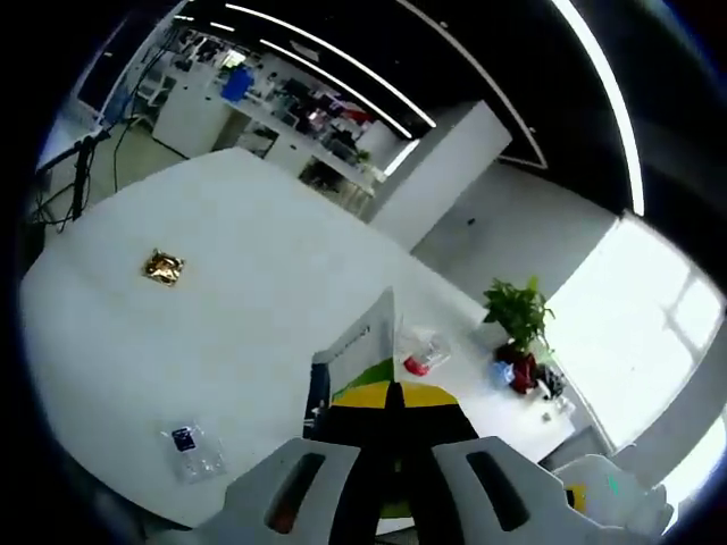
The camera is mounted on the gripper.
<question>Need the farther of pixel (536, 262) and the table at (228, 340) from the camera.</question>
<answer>Pixel (536, 262).</answer>
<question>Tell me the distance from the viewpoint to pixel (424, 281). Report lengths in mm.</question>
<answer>1124 millimeters.</answer>
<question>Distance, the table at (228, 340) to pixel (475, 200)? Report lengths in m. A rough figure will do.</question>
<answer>3.63 meters.</answer>
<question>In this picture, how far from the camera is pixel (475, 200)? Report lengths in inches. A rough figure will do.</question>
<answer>130 inches.</answer>
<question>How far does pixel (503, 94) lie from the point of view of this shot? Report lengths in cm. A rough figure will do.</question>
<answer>186 centimeters.</answer>
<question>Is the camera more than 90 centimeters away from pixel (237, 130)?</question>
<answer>Yes.</answer>
